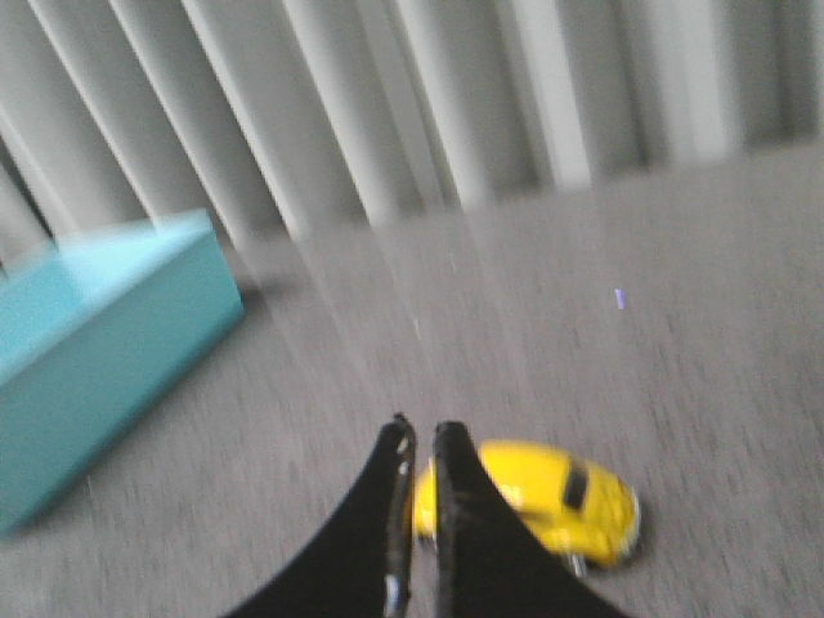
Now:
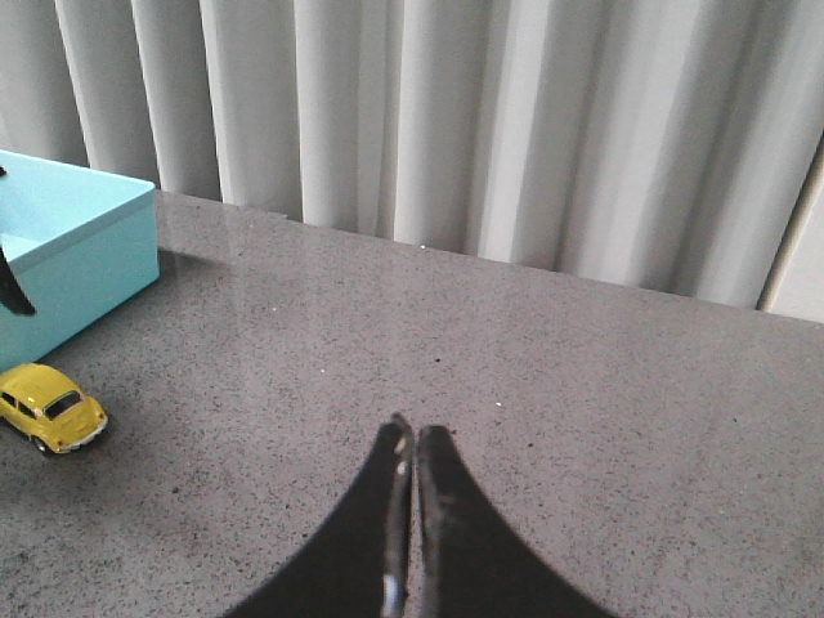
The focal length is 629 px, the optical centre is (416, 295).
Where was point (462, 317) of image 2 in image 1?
[556, 243]
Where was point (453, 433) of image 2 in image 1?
[581, 351]
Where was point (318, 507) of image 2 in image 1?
hidden
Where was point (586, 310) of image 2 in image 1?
[694, 192]
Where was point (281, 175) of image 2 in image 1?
[333, 181]
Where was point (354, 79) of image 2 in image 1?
[369, 52]
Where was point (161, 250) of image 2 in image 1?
[243, 287]
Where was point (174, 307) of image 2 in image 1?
[262, 327]
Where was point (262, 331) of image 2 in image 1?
[351, 321]
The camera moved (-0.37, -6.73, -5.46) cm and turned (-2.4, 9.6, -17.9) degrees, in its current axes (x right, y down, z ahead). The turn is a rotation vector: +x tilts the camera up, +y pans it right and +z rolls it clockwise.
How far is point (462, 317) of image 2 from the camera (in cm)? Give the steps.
Same point in image 1: (556, 243)
Lens distortion: small
With the camera's turn undone = (556, 243) rotated by (2.4, -9.6, 17.9) degrees = (463, 247)
Shift in y = 247 - 317 = -70 px
Pixels from centre = 247 - 295 = -48 px
Depth = (focal length * move down - pixels from centre * move ahead) / shift = (629 * (-6.73) - (-48) * (-5.46)) / (-70) = (-4233.17 - 262.08) / (-70) = -4495.25 / (-70) = 64.2 cm
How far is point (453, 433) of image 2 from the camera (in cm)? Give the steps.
Same point in image 1: (581, 351)
Lens distortion: small
With the camera's turn undone = (581, 351) rotated by (2.4, -9.6, 17.9) degrees = (453, 354)
Shift in y = 354 - 433 = -79 px
Pixels from centre = 354 - 295 = 59 px
Depth = (focal length * move down - pixels from centre * move ahead) / shift = (629 * (-6.73) - 59 * (-5.46)) / (-79) = (-4233.17 - (-322.14)) / (-79) = -3911.03 / (-79) = 49.5 cm
